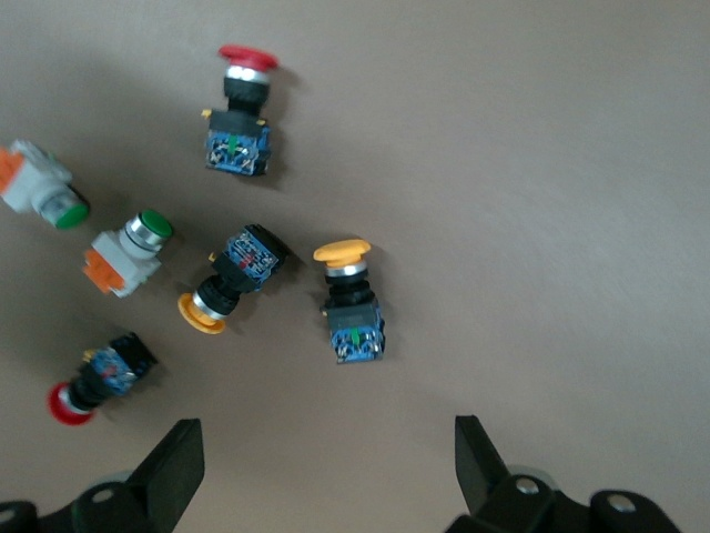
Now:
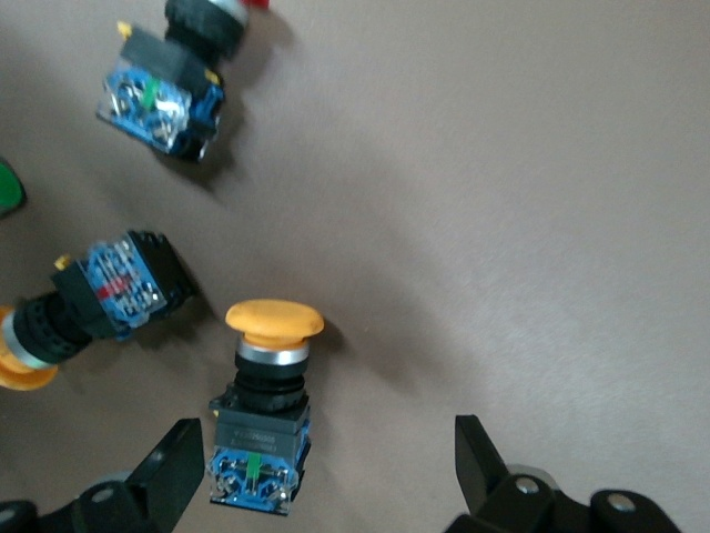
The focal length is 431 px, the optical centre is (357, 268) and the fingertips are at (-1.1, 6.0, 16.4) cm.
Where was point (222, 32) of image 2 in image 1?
[259, 95]
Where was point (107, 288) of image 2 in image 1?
[243, 261]
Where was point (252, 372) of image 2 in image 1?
[338, 283]
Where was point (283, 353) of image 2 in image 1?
[352, 267]
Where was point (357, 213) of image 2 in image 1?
[371, 175]
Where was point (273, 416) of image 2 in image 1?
[357, 305]
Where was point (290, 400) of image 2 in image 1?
[363, 293]
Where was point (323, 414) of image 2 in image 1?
[386, 302]
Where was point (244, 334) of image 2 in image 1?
[327, 263]
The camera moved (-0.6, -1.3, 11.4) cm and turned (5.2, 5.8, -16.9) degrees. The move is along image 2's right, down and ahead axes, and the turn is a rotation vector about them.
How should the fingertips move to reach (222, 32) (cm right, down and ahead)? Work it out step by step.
Match in image 1: (259, 95)
Lens distortion: small
Without the rotation = (259, 95) rotated by (-5.2, -5.8, 16.9) degrees = (266, 108)
Parallax in y = 108 − 32 = 76 px
Pixels from centre = 108 − 268 = -160 px
Depth = (focal length × move down − pixels from centre × move ahead) ÷ parallax = (431 × (-1.3) − (-160) × 11.4) ÷ 76 = (-560.3 − (-1824)) ÷ 76 = 1263.7 ÷ 76 = 16.6 cm
Right of the camera = (x − centre x) × depth ÷ focal length = (222 − 357) × 16.6 ÷ 431 = -5.2 cm
Down from the camera = (y − centre y) × depth ÷ focal length = (32 − 268) × 16.6 ÷ 431 = -9.1 cm
Offset = (right, down, depth) − fingertips = (-5.2, -9.1, 16.6) − (-1.1, 6.0, 16.4) = (-4.1, -15.1, 0.2) cm
Between the fingers? no
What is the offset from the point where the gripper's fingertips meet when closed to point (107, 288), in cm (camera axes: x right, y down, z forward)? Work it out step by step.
Match in image 1: (243, 261)
Lens distortion: small
Without the rotation = (243, 261) rotated by (-5.2, -5.8, 16.9) degrees = (197, 260)
Parallax in x = 197 − 107 = 90 px
Pixels from centre = 197 − 357 = -160 px
Depth = (focal length × move right − pixels from centre × move ahead) ÷ parallax = (431 × (-0.6) − (-160) × 11.4) ÷ 90 = (-258.6 − (-1824)) ÷ 90 = 1565.4 ÷ 90 = 17.4 cm
Right of the camera ≈ -10.3 cm
Down from the camera ≈ 0.8 cm
Offset = (right, down, depth) − fingertips = (-10.3, 0.8, 17.4) − (-1.1, 6.0, 16.4) = (-9.2, -5.2, 1.0) cm
Between the fingers? no
